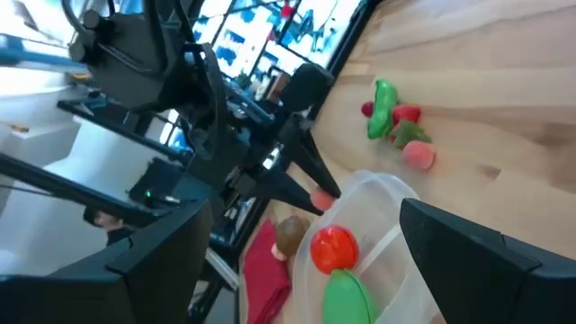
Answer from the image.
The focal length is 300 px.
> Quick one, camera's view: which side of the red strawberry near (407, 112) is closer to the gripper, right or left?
Left
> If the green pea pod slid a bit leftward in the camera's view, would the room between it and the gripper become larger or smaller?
Smaller
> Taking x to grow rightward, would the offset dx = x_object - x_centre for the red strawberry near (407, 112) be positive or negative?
Positive
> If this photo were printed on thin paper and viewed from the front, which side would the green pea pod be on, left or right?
Right
